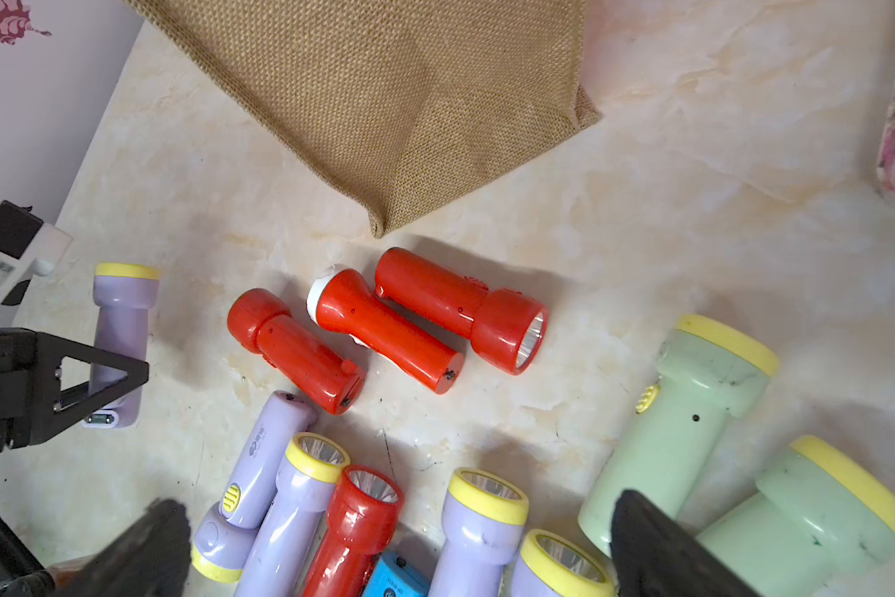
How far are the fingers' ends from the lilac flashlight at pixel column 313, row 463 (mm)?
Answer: 215 millimeters
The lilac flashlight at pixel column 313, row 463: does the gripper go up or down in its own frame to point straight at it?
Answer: down
